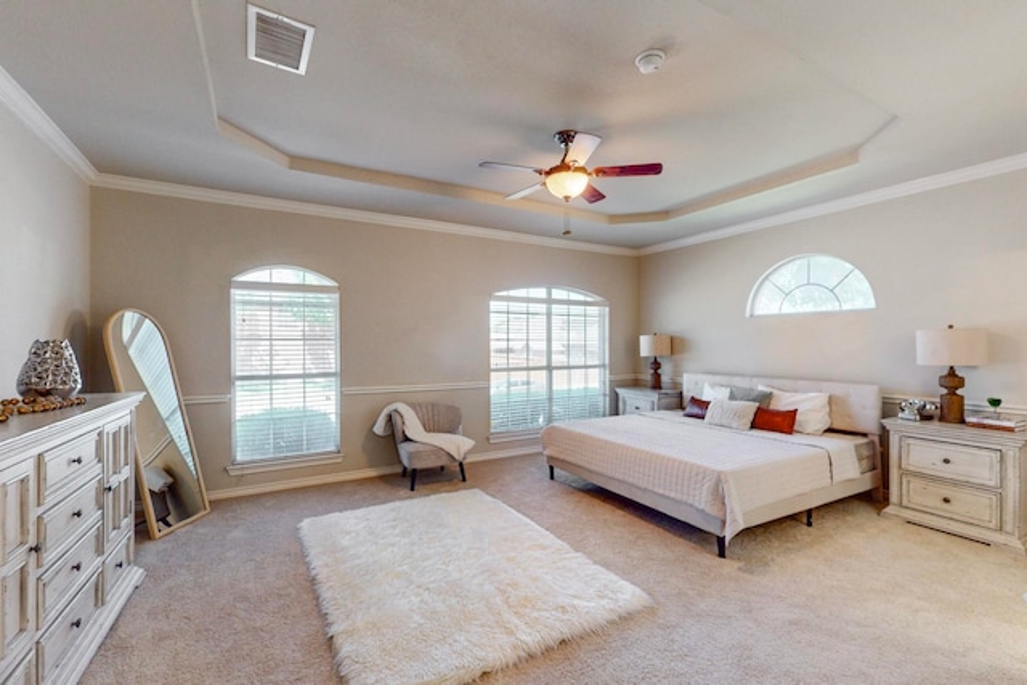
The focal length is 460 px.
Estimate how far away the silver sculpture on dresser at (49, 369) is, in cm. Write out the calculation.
Edges: (15, 383), (82, 383)
True size ≈ 33.1 cm
Size in the image = 82 - 15 = 67 px
Depth = focal length × true size / size in the image = 460 × 33.1 / 67 = 227.3 cm
